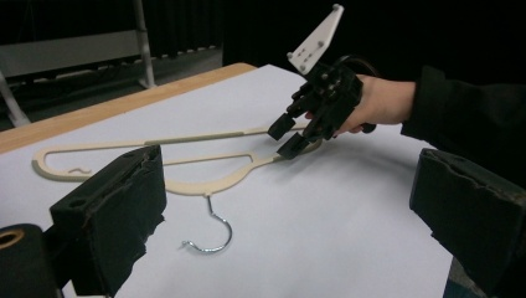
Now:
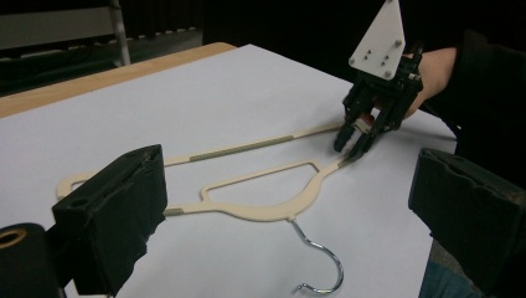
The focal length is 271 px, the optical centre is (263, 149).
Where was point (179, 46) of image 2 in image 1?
[199, 64]
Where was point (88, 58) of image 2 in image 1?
[115, 77]
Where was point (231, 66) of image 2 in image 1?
[251, 86]
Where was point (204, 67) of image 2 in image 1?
[226, 88]
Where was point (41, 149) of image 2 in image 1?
[83, 166]
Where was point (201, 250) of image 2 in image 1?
[226, 263]
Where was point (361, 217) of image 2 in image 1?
[379, 235]
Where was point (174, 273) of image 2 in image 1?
[202, 284]
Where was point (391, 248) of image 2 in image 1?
[409, 266]
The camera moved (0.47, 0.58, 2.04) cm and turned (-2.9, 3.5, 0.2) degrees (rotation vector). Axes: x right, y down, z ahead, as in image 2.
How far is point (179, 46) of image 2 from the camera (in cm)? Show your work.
Same point in image 1: (199, 64)
Lens distortion: small
With the camera's turn undone = (199, 64) rotated by (2.9, -3.5, -0.2) degrees = (180, 47)
Parallax in x = 180 - 179 = 1 px, too small to triangulate
Depth ≈ 229.1 cm
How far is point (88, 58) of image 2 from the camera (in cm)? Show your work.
Same point in image 1: (115, 77)
Lens distortion: small
With the camera's turn undone = (115, 77) rotated by (2.9, -3.5, -0.2) degrees = (90, 60)
Parallax in x = 90 - 88 = 2 px, too small to triangulate
Depth ≈ 187.8 cm
